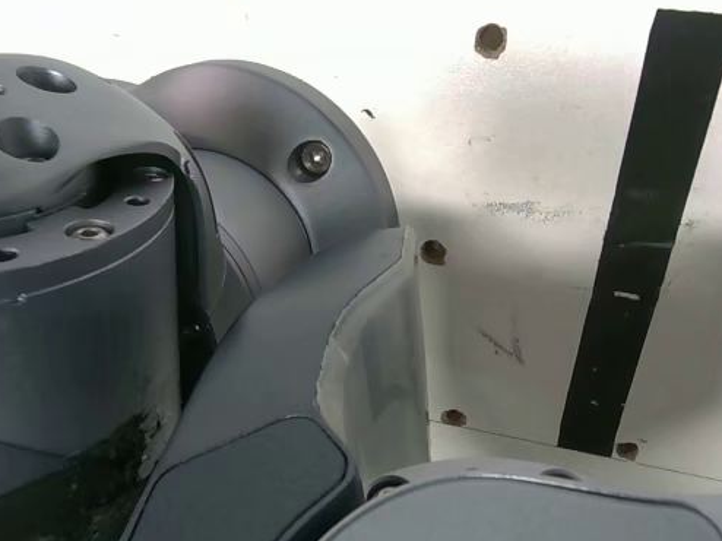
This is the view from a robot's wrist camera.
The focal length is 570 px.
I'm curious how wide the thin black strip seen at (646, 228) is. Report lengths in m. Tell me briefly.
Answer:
roughly 0.020 m
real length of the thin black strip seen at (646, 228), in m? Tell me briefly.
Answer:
Roughly 0.149 m at its longest.
